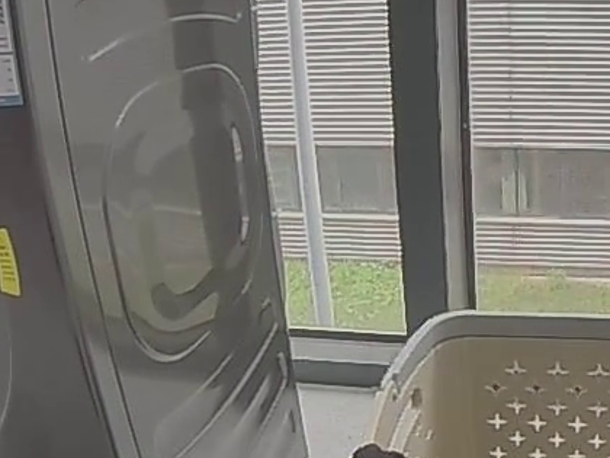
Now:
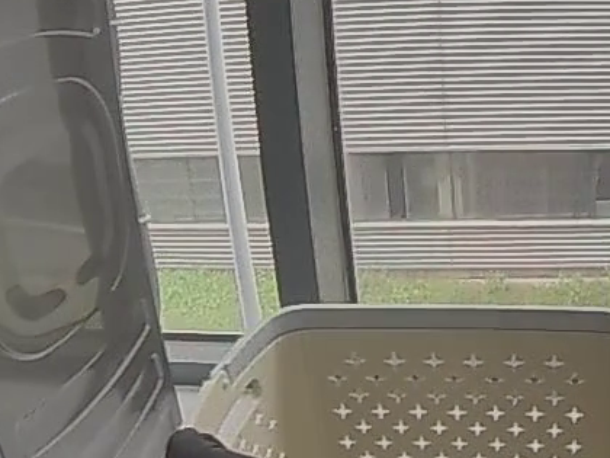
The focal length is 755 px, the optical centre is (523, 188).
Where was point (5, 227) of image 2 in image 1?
[151, 219]
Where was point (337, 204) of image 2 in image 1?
[459, 201]
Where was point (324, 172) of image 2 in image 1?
[454, 167]
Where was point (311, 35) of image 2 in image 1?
[447, 25]
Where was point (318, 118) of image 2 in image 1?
[451, 111]
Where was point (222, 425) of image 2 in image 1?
[394, 438]
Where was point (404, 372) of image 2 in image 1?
[565, 384]
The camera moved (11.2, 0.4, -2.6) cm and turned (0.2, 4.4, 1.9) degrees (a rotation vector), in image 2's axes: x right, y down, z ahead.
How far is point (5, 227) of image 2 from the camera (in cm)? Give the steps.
Same point in image 1: (151, 219)
Lens distortion: too large to triangulate
Depth by eye ≈ 62.3 cm
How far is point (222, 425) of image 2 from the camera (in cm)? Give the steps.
Same point in image 1: (394, 438)
Lens distortion: too large to triangulate
Depth by eye ≈ 60.7 cm
